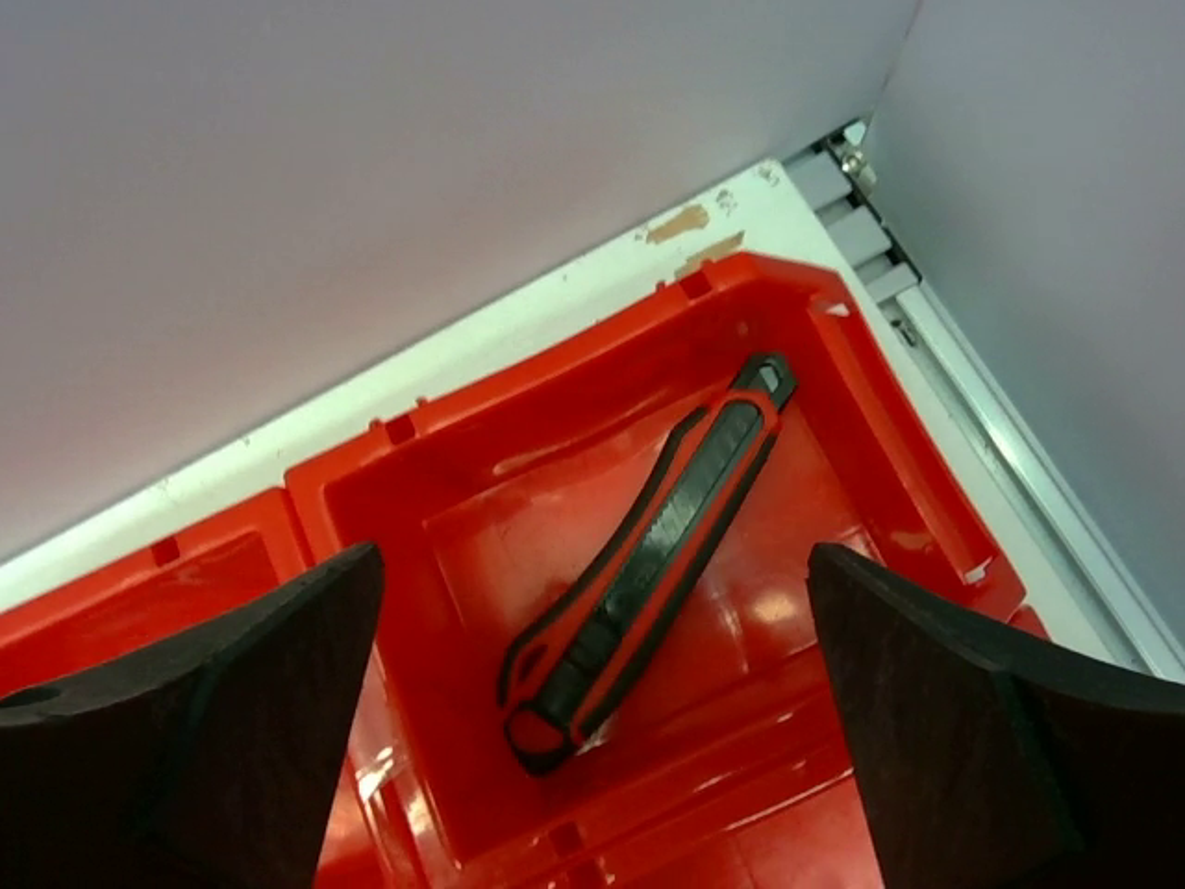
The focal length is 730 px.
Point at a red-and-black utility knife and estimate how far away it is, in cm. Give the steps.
Pixel: (569, 667)
Edges: (511, 743), (791, 374)
Size in the image = sqrt((791 - 511)^2 + (743 - 374)^2) = 463 px
Real size: about 15.0 cm
Distance from the camera = focal length * real size / size in the image = 730 * 15.0 / 463 = 23.7 cm
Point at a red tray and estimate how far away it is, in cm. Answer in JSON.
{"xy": [487, 491], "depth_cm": 26.0}
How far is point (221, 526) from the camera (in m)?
0.197
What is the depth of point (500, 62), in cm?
18.1
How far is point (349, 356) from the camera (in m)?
0.267
